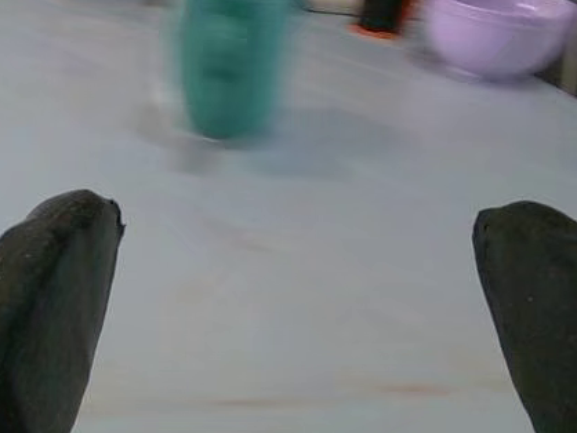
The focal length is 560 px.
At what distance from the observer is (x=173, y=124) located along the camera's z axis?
1.213ft

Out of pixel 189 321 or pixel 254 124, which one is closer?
pixel 189 321

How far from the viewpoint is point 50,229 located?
7.6 cm

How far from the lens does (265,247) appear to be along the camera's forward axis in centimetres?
26.9

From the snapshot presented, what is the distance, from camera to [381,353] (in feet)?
0.723

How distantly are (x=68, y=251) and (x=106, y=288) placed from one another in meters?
0.022

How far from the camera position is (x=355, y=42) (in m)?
0.636

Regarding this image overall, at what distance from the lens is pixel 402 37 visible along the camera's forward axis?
0.682 meters

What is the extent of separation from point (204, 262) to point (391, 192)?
13.3 cm

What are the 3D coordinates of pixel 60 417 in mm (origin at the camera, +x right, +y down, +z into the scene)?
(-30, 26, 73)

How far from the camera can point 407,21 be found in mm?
691

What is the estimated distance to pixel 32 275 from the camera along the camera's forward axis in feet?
0.218

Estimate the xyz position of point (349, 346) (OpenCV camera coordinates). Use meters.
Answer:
(0.023, 0.050, 0.221)

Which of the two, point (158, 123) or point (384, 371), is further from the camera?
point (158, 123)

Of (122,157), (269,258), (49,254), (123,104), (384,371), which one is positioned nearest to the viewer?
(49,254)

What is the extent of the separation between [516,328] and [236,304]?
154 millimetres

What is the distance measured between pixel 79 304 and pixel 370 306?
0.179 meters

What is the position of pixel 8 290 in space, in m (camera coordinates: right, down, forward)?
(-0.033, 0.009, 0.064)

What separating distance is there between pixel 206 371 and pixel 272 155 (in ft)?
0.589

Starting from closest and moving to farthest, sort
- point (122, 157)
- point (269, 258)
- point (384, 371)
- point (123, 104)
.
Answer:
point (384, 371)
point (269, 258)
point (122, 157)
point (123, 104)

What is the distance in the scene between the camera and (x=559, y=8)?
1.935ft

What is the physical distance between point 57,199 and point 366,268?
195 millimetres
